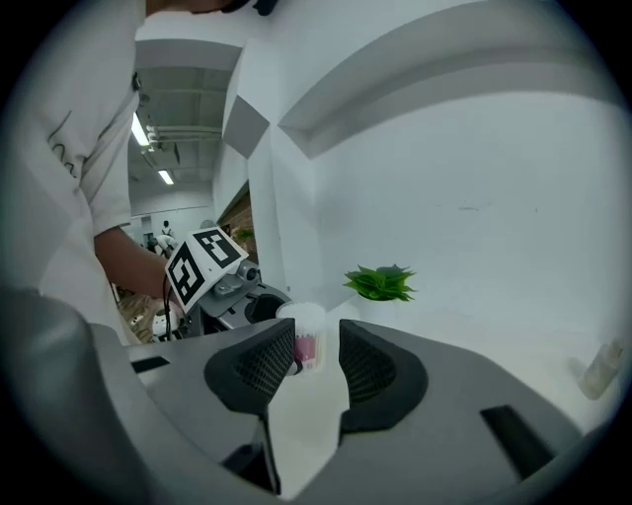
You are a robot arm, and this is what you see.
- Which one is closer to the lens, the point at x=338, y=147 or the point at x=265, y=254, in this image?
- the point at x=338, y=147
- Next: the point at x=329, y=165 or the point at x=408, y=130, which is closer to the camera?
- the point at x=408, y=130
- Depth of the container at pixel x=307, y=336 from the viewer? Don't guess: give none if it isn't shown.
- 5.4 in
